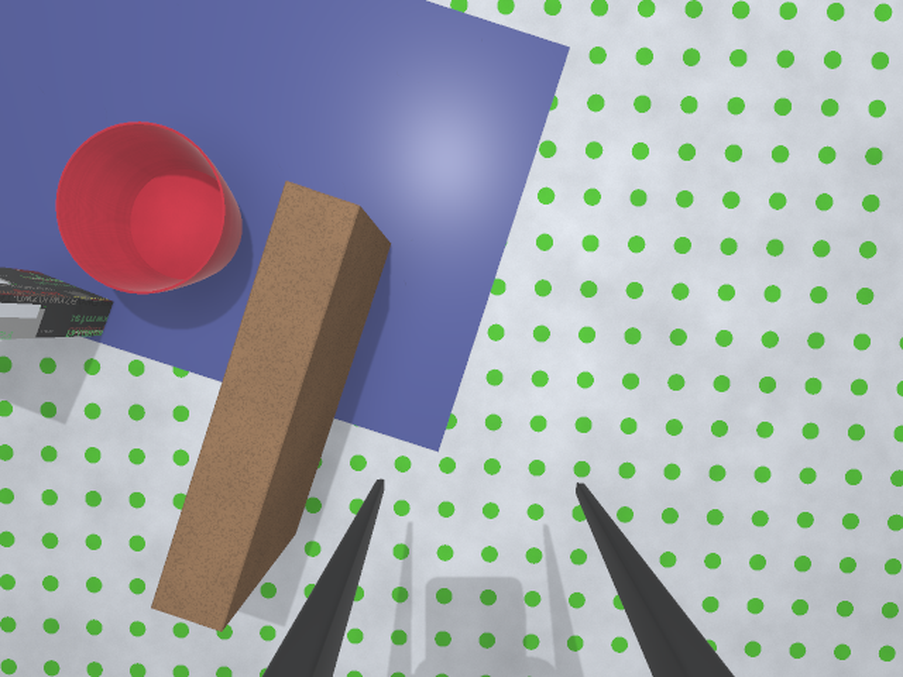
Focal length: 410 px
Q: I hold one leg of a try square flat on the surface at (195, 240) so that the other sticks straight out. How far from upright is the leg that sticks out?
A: 0 deg
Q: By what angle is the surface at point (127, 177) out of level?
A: 72 deg
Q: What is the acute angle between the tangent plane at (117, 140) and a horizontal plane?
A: 77 deg
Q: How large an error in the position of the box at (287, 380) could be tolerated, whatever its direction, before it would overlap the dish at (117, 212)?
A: 5.1cm
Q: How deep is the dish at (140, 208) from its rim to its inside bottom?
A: 3.9cm
